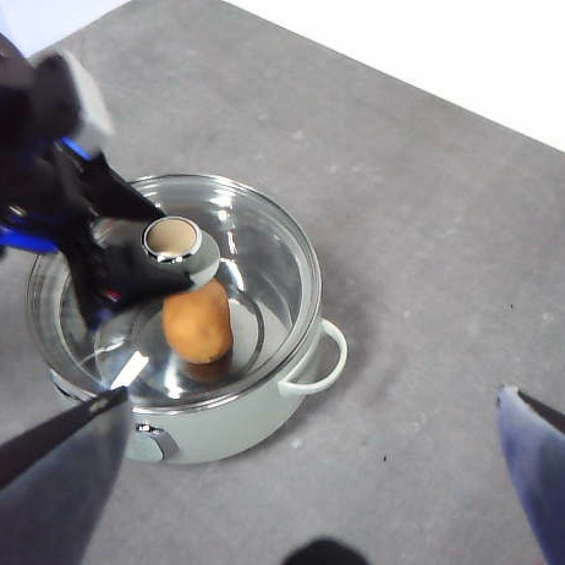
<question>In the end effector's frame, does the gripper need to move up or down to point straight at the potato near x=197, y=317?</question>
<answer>down</answer>
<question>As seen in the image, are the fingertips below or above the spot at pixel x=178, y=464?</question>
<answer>above</answer>
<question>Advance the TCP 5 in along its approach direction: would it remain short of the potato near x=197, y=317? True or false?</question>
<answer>true</answer>
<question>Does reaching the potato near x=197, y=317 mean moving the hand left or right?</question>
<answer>left</answer>
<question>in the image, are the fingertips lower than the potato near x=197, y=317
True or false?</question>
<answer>true</answer>
